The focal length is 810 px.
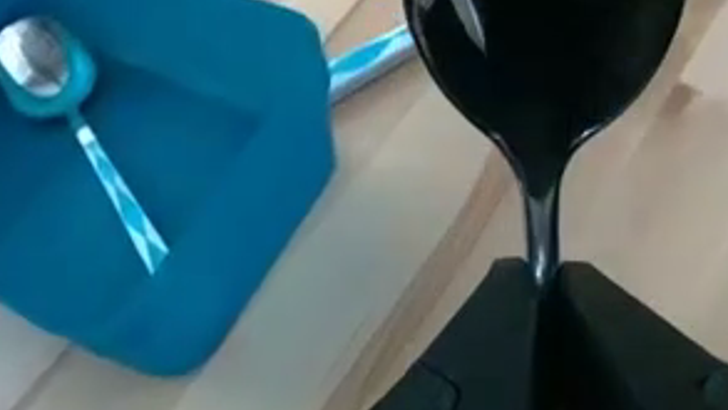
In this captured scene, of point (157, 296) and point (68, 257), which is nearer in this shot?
point (157, 296)

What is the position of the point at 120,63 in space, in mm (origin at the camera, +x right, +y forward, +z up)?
(-106, 369, 63)

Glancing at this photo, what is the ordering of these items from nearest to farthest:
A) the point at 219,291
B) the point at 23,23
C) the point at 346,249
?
the point at 219,291 < the point at 346,249 < the point at 23,23

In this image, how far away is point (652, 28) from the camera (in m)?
0.10

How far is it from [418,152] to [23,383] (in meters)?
0.16

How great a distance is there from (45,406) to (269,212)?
0.10 metres

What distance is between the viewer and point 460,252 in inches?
11.59

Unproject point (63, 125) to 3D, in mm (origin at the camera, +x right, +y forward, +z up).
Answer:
(-125, 356, 34)

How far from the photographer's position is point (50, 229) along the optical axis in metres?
0.33

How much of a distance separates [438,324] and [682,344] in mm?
208

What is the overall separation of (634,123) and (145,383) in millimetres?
204

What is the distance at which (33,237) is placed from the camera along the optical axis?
33.1cm

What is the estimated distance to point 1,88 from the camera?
0.37 metres

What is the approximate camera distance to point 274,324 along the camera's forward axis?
0.29 meters

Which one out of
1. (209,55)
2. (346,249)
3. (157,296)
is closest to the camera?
(157,296)

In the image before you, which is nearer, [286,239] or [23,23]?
[286,239]

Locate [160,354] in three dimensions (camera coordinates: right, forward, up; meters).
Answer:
(-0.063, 0.268, -0.046)

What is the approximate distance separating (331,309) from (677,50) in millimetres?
175

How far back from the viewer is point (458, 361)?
0.248 feet

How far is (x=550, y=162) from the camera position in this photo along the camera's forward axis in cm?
10.7

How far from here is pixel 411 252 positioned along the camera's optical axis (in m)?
0.30

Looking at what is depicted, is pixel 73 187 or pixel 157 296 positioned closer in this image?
pixel 157 296

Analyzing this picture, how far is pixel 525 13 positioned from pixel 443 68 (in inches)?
0.51
